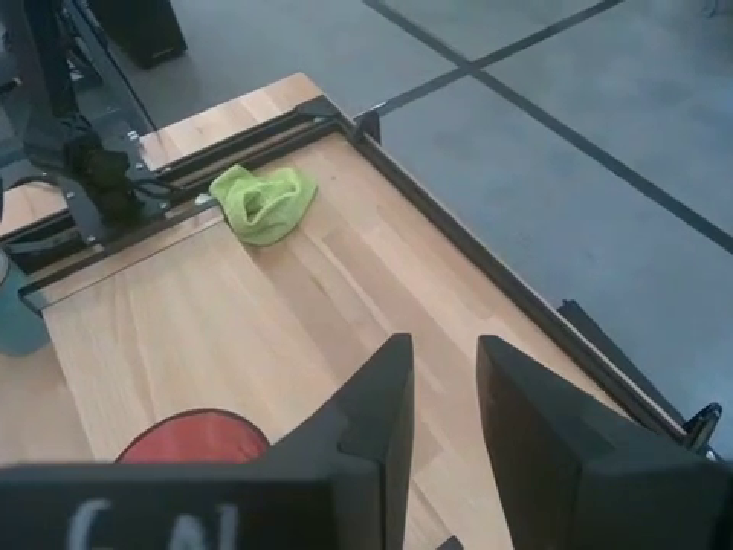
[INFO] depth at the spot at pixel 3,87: 7.8 ft
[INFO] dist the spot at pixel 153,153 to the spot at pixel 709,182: 6.6 ft
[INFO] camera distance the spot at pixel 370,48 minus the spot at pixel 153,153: 6.0 ft
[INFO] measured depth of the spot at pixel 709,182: 6.1 ft
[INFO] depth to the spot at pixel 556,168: 6.5 ft
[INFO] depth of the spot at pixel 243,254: 1.8 ft
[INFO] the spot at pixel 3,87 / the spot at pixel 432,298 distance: 8.5 ft
